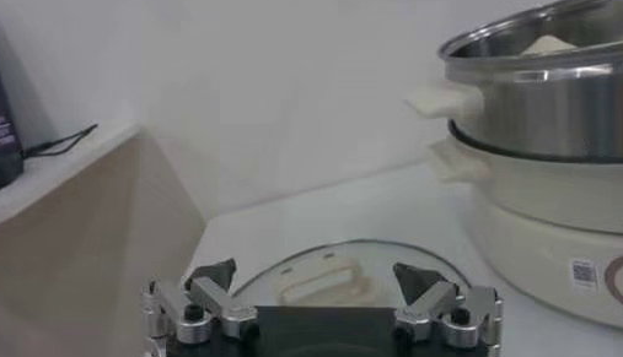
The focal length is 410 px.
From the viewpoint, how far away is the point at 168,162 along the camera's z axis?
71.6 cm

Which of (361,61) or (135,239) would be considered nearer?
(361,61)

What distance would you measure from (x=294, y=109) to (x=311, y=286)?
1.171ft

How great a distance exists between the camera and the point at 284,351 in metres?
0.139

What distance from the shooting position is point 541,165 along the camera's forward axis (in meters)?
0.285

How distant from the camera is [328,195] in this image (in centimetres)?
68.2

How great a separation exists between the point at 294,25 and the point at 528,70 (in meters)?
0.434

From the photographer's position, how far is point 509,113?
0.964 feet

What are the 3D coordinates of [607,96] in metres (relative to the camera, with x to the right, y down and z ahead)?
(0.174, -0.048, 0.239)

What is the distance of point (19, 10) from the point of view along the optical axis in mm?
627

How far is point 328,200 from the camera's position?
66.7 centimetres

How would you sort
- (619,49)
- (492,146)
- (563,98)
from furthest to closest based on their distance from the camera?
(492,146) > (563,98) > (619,49)

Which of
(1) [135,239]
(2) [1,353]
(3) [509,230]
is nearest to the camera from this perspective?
(3) [509,230]

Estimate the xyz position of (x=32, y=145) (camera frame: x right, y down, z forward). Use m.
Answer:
(-0.506, -0.060, 0.710)

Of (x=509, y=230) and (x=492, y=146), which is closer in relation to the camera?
(x=492, y=146)

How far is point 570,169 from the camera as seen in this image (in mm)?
271

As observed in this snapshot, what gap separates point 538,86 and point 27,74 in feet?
2.485

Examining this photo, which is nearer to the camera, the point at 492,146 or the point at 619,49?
the point at 619,49

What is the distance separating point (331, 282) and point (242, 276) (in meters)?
0.179

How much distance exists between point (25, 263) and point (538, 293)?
900 millimetres

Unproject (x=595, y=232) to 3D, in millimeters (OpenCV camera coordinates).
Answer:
(200, 38, 289)

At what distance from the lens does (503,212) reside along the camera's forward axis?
351mm

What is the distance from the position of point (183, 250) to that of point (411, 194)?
1.480 ft
